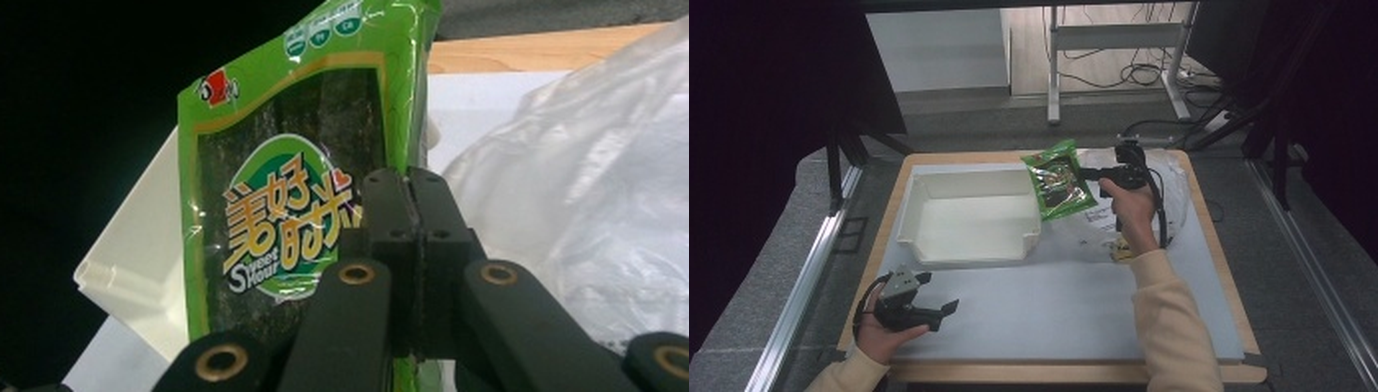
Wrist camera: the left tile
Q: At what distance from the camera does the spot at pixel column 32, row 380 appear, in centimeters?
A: 106.6 cm
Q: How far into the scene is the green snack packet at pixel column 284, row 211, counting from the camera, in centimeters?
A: 15.6 cm
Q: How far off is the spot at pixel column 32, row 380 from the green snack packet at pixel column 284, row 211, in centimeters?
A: 123.0 cm
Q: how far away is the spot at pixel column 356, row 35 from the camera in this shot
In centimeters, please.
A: 13.0 cm
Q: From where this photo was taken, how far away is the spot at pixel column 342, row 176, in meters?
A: 0.136 m
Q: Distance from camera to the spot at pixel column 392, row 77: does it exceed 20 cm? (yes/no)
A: no
